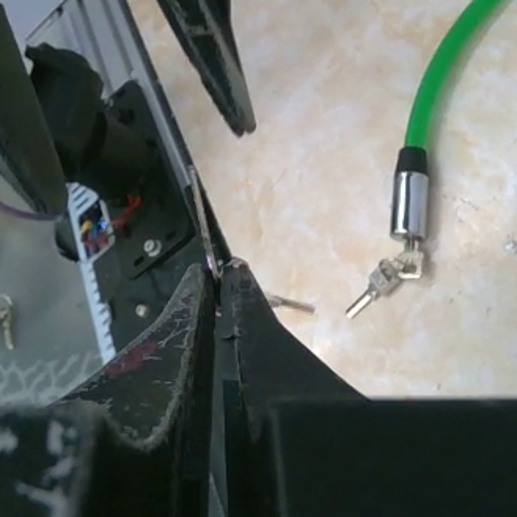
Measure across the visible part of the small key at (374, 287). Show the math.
Physical size ≈ 4.4 cm
Endpoints: (347, 315), (397, 265)
Apparent size = √((397 - 347)² + (315 - 265)²) = 71 px
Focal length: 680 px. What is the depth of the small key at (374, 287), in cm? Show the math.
Distance from the camera = focal length · physical size / apparent size = 680 · 4.4 / 71 = 42.1 cm
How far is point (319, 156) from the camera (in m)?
0.49
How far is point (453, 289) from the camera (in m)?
0.39
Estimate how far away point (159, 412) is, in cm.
7.3
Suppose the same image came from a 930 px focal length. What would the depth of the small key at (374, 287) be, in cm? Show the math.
Distance from the camera = focal length · physical size / apparent size = 930 · 4.4 / 71 = 57.6 cm
